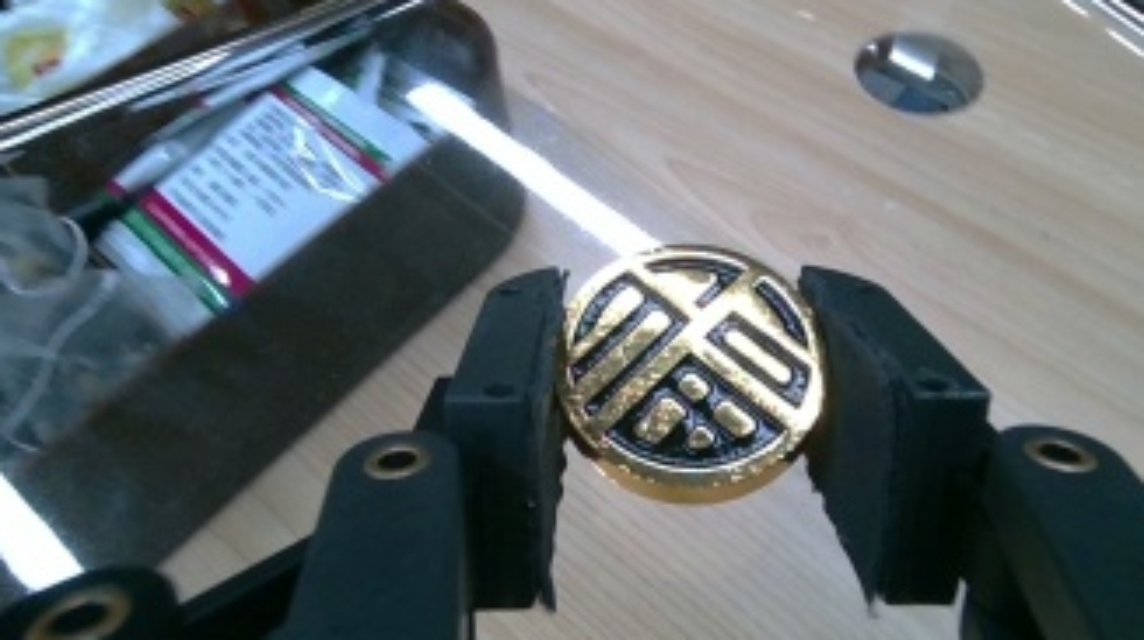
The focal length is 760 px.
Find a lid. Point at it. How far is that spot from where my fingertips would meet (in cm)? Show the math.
Where the fingertips would meet: at (674, 316), depth ≈ 11.2 cm
Lid: at (918, 71), depth ≈ 30.6 cm
Ahead = object depth - fingertip depth = 30.6 - 11.2 = 19.4 cm
Right of the fingertips ≈ 11.4 cm
Down from the fingertips ≈ -8.8 cm
Distance = sqrt(ahead^2 + right^2 + down^2) = sqrt(19.4^2 + 11.4^2 + (-8.8)^2) = 24.2 cm
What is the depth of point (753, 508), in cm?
20.8
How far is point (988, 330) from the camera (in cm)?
23.6
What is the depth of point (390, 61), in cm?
25.6
